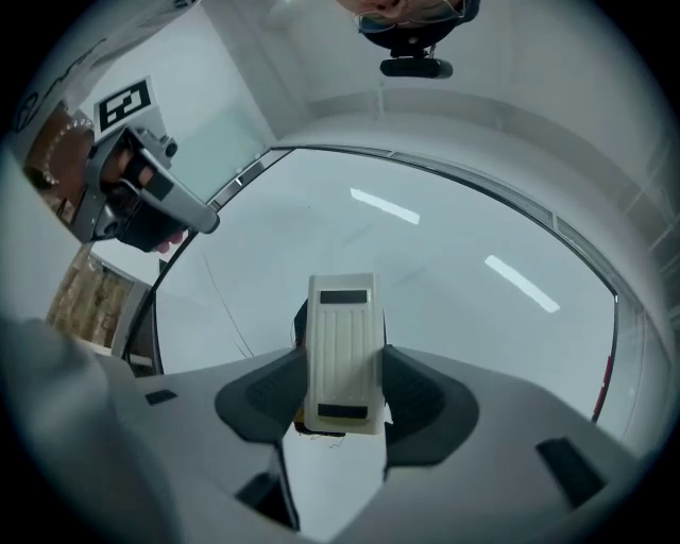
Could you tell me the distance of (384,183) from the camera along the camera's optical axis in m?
0.32

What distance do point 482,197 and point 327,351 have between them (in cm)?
39.0

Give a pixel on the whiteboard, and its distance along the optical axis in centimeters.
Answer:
(457, 244), 22.8 centimeters

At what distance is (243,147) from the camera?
5.140ft

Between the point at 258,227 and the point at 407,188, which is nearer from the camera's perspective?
the point at 407,188

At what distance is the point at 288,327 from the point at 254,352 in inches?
3.15

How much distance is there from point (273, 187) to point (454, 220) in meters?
0.48

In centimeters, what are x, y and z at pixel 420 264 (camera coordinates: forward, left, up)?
(23.2, -11.8, 1.0)

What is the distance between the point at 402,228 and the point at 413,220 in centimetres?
2.9

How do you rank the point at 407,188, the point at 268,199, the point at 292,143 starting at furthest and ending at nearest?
the point at 292,143 > the point at 268,199 > the point at 407,188

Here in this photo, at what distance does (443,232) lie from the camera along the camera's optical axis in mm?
243

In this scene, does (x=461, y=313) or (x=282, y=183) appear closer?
(x=461, y=313)

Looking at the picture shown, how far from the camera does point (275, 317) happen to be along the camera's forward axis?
0.25 m

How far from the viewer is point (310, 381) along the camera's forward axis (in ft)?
0.29

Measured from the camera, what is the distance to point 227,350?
249 mm

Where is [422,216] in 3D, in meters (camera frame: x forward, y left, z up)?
(0.266, -0.144, 0.099)

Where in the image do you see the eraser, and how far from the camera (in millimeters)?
[343,350], 94 millimeters

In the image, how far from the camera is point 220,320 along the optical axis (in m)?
0.28

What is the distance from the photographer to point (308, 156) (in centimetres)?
46.5
